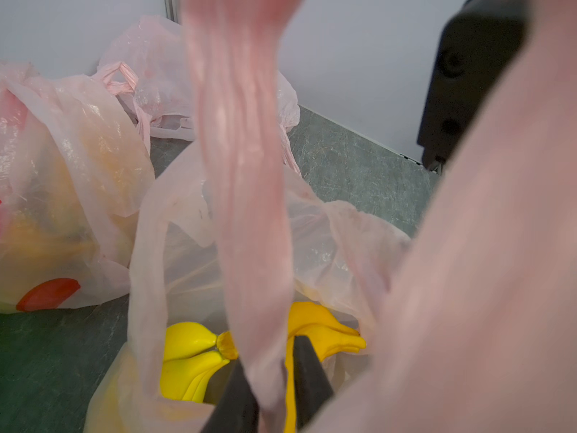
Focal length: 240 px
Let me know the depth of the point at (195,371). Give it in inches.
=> about 8.0 inches
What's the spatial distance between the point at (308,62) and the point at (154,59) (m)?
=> about 0.327 meters
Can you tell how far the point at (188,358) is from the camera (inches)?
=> about 8.3 inches
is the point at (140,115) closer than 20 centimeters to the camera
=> no
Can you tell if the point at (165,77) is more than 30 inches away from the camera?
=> no
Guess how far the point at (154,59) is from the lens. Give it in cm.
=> about 46.8 centimeters
